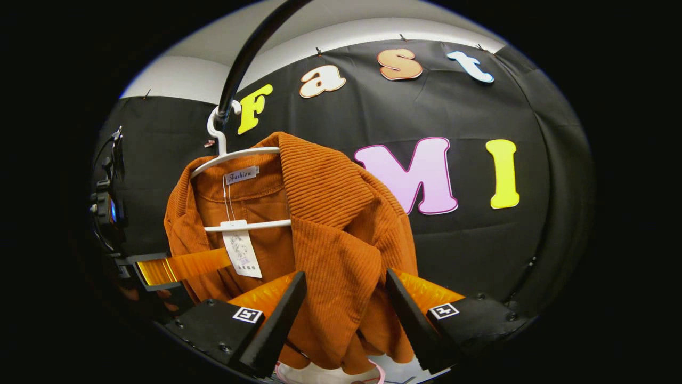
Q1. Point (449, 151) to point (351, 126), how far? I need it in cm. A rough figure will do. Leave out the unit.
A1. 36

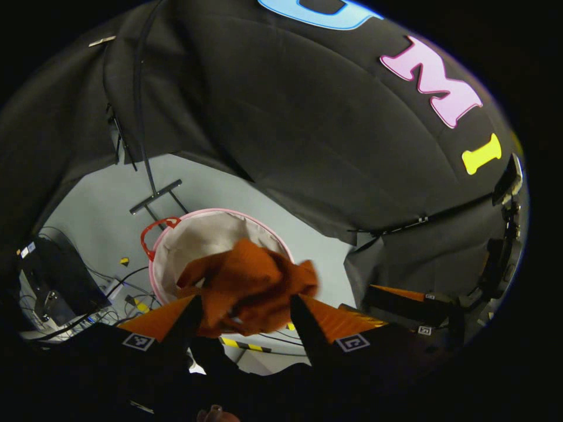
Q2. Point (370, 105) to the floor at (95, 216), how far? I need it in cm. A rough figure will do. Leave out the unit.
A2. 127

